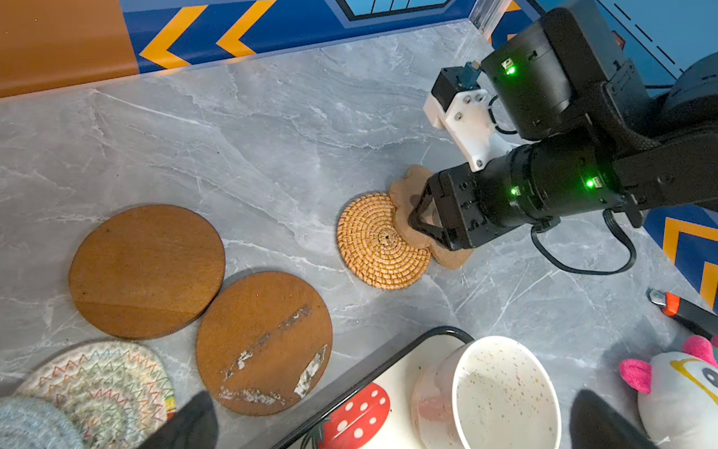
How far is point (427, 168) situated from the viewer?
463 mm

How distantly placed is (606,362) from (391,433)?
0.899 feet

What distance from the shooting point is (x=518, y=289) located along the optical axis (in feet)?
1.374

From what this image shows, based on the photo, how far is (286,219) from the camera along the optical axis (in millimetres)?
385

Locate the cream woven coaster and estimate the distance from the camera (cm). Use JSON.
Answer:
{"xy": [108, 388], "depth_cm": 29.1}

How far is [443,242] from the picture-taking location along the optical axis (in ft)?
1.109

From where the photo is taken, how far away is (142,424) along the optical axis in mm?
288

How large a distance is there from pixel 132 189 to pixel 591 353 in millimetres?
511

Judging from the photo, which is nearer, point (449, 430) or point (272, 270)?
point (449, 430)

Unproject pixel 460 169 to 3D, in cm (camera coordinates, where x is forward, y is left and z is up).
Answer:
(30.1, -8.7, 4.5)

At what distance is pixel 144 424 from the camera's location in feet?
0.944

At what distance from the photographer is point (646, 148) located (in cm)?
17.9

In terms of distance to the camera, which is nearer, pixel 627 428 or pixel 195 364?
pixel 627 428

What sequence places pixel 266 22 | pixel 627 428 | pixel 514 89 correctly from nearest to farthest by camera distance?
pixel 627 428, pixel 514 89, pixel 266 22

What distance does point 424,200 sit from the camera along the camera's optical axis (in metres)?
0.348

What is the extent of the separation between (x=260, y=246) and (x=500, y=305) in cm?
26.6

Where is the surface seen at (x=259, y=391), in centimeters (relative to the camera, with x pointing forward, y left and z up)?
(30.7, 7.7, -12.3)

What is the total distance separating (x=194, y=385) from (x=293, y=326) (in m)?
0.083
